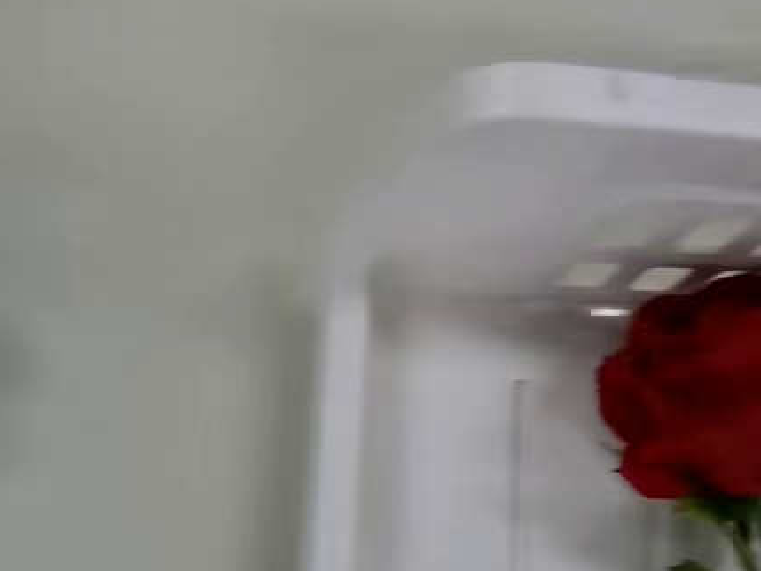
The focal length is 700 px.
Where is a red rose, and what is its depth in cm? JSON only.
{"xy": [735, 383], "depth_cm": 20.2}
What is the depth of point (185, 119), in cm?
27.4
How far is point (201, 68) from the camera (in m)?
0.280
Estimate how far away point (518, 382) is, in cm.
25.3
